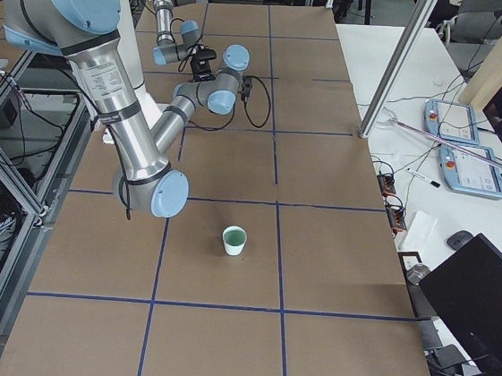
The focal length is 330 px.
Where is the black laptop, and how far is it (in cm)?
(465, 290), 82.7 cm
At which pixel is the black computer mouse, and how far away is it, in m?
(455, 241), 1.231 m
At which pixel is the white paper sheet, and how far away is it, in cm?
(419, 236), 126.2 cm
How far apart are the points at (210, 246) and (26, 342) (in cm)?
61.5
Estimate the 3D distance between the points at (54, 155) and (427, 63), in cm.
248.8
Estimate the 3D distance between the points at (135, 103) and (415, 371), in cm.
100.7
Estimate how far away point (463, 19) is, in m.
2.609
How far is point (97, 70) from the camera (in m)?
0.632
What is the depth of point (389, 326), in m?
0.980
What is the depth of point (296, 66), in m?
1.768
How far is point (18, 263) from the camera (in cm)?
196.0
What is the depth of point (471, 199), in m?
1.387
